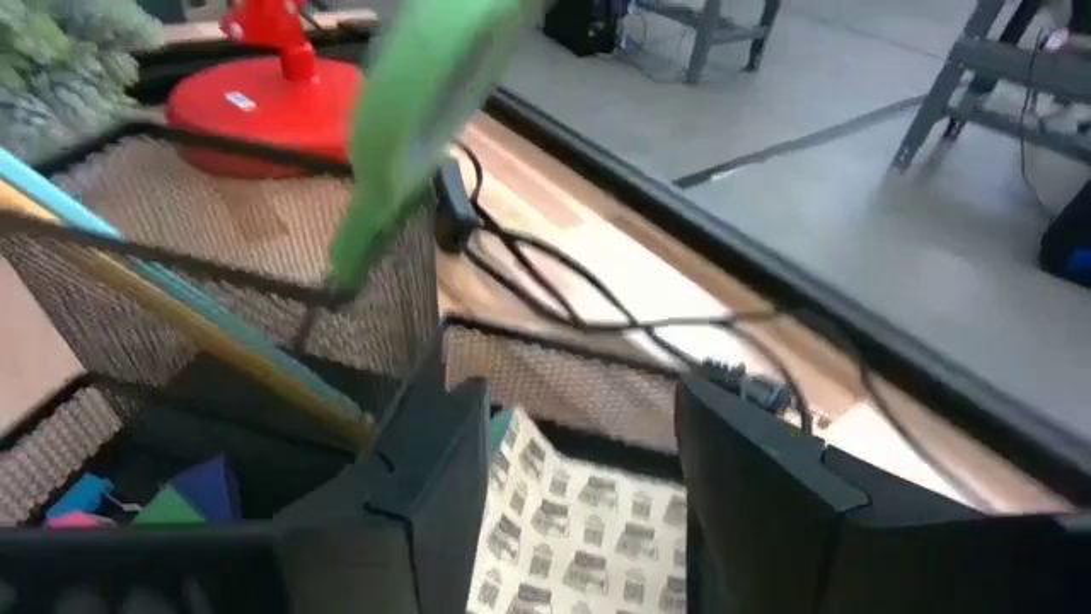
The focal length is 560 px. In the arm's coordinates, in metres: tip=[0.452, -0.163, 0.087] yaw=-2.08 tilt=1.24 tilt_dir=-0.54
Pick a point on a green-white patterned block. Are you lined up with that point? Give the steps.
Green-white patterned block: at (587, 510)
Spot straight below the gripper: (557, 581)
Gap right in the image ≈ 0.011 m
Gap up in the image ≈ 0.024 m
Image right, in the arm's axes = (cos(yaw), sin(yaw)) = (cos(-2.08), sin(-2.08)) = (-0.487, -0.873)
Image up, in the arm's axes = (-sin(yaw), cos(yaw)) = (0.873, -0.487)
Move = gap right × image right + gap up × image up = 0.011 × (-0.487, -0.873) + 0.024 × (0.873, -0.487) = (0.016, -0.021) m
New position = tip + move = (0.452, -0.163) + (0.016, -0.021) = (0.468, -0.184) m
Distance to move = √(0.016² + (-0.021)²) = 0.026 m
Lined up (within 0.02 m)? 0.026 ≥ 0.02, so no
